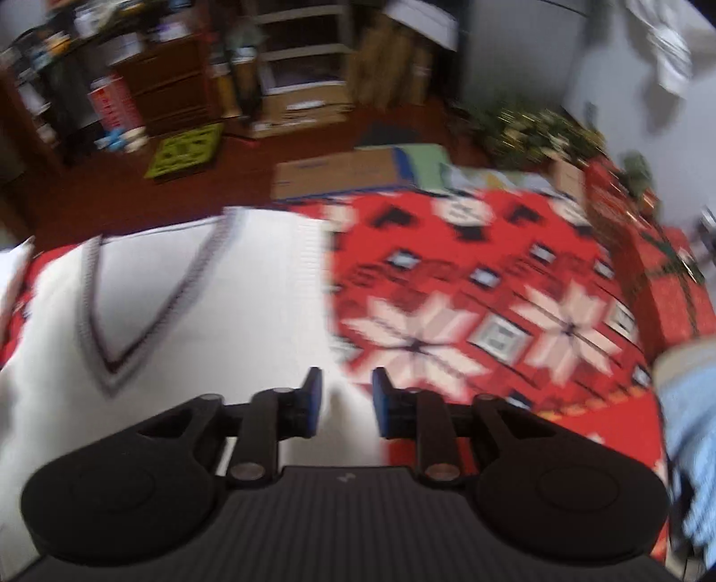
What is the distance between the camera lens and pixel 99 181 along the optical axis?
4.152ft

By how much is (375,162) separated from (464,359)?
958mm

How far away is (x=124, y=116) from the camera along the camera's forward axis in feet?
4.309

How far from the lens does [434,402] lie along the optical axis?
86 mm

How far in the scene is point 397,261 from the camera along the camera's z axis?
250 millimetres

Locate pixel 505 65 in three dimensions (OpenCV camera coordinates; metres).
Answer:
(0.634, -0.912, 0.971)

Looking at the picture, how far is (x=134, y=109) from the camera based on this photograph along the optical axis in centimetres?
124.4

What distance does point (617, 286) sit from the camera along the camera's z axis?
0.216 m

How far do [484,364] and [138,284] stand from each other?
28.8 centimetres

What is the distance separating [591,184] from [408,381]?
109.0 centimetres

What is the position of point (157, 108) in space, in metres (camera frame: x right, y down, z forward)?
(-0.917, -0.906, 1.232)

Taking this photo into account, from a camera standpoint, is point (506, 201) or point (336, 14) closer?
point (506, 201)

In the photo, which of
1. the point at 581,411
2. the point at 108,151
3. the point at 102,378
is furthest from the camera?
the point at 108,151

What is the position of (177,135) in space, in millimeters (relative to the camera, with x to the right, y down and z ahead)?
(-761, -720, 1238)

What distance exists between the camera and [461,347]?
210mm

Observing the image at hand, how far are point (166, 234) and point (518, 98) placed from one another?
54.87 inches

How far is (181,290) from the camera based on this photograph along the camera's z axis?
247 mm

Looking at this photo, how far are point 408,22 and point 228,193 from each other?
0.922 m

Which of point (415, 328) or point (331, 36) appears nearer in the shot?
point (415, 328)

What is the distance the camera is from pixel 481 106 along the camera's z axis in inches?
44.78

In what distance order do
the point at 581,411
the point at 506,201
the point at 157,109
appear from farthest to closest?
the point at 157,109
the point at 506,201
the point at 581,411

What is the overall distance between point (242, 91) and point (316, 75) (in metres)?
0.417
